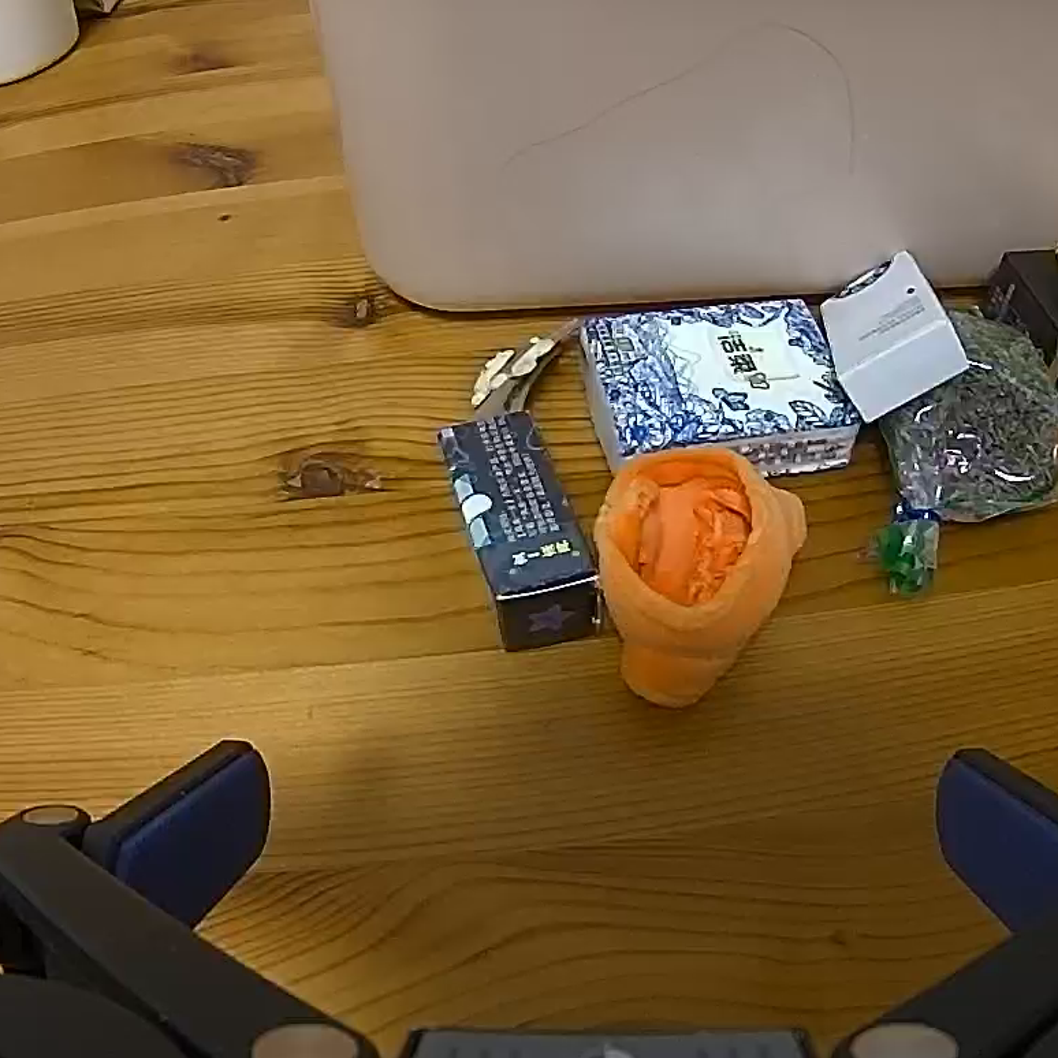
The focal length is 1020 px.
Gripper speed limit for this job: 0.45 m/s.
Operator: I want to know how far the beige plastic bin at [744, 70] is from the camera. Answer in a sentence.
Robot: The beige plastic bin at [744, 70] sits 0.22 metres from the camera.
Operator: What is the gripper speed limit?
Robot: 0.45 m/s
Operator: Could you tell me whether the dark slim box at [518, 535] would fit into a gap 0.01 metres wide?
Robot: no
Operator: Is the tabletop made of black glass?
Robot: No, it's brown wood.
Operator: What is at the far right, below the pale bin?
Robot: A clear bag of dried green plant material.
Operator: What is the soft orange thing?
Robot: It is a plush fabric item with an open hollow in it.
Operator: Distance, the item at [60, 439] to the dark slim box at [518, 535]? Answer in a sentence.
Robot: Going straight from the item at [60, 439] to the dark slim box at [518, 535] covers 0.14 metres.
